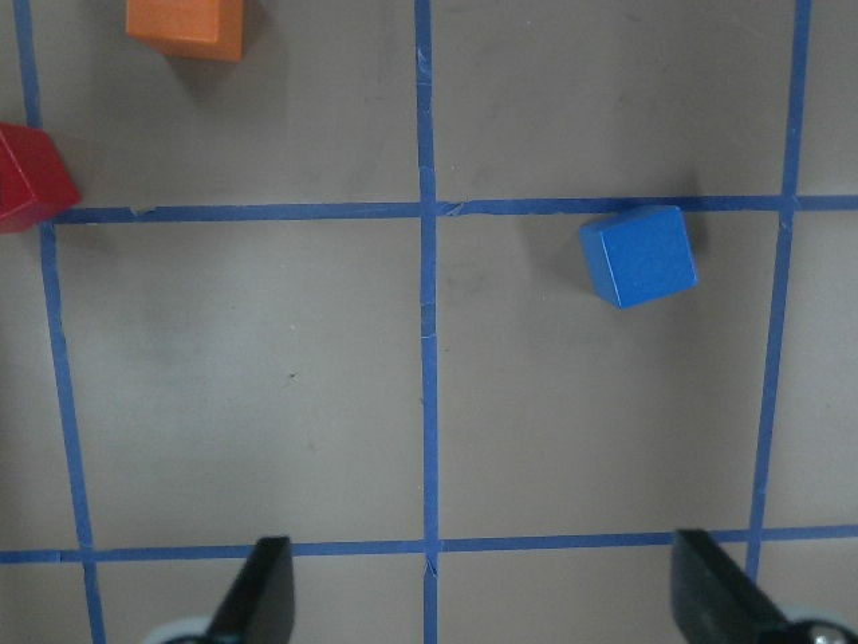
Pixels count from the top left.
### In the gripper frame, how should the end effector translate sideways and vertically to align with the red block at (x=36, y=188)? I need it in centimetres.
left 23.6 and up 11.1

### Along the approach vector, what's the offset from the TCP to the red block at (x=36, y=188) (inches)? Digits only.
8.0

